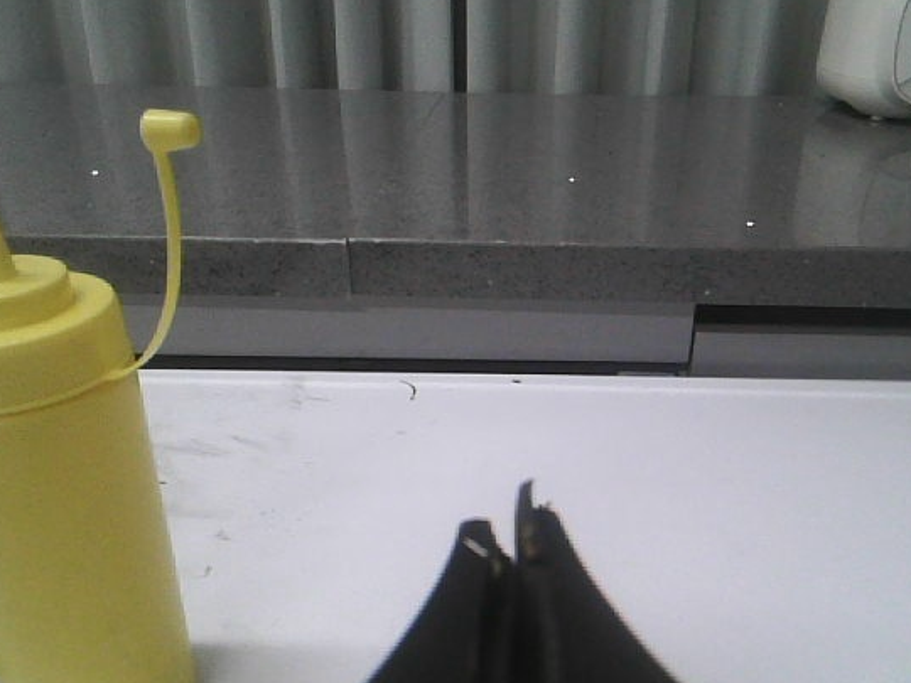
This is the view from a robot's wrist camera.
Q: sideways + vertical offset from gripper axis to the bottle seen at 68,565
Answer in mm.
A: left: 132, down: 77
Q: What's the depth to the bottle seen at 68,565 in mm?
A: 252
